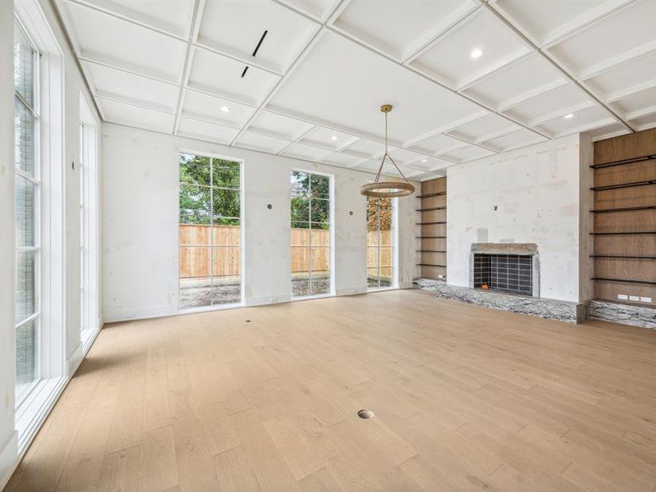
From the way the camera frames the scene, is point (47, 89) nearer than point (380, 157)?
Yes

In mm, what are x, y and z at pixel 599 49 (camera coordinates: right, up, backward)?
(2785, 2017, -2781)

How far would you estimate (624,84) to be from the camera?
3.36 meters

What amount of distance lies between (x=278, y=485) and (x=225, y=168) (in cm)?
582

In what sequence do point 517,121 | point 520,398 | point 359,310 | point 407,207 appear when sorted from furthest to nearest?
point 407,207
point 359,310
point 517,121
point 520,398

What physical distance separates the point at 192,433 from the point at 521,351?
3.60 metres

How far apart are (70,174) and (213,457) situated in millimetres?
2993

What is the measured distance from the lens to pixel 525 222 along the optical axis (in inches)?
216

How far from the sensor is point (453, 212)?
22.7 feet

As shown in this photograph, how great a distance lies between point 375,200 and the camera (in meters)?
8.26

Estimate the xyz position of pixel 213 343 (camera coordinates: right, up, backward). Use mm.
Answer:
(-1506, -1297, -3802)

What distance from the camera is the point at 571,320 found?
4.65 metres

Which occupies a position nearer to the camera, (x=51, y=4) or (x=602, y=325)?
(x=51, y=4)

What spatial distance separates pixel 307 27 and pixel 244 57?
81 centimetres

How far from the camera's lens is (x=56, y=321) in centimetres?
267

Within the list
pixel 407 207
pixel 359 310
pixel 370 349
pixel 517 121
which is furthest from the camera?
pixel 407 207

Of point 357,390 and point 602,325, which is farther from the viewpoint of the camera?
point 602,325

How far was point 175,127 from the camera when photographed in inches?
195

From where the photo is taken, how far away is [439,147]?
5740mm

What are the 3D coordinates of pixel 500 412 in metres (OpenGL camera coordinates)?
(1.35, -1.29, -2.14)

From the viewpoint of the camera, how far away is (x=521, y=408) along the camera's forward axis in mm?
2177

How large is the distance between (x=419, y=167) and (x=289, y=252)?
4.00 m

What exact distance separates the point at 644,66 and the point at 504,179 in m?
2.87
